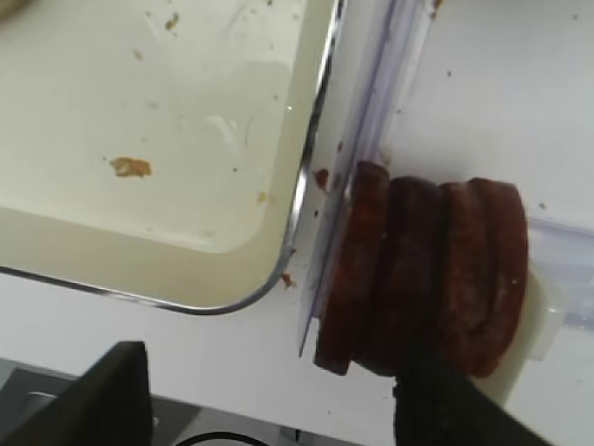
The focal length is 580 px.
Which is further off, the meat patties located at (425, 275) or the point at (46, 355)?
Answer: The point at (46, 355).
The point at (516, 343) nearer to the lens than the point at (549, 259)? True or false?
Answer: True.
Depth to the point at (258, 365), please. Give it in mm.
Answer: 225 mm.
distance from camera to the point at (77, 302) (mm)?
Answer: 219 mm.
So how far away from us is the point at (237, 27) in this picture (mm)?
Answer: 173 mm.
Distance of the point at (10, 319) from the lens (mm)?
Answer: 224 mm.
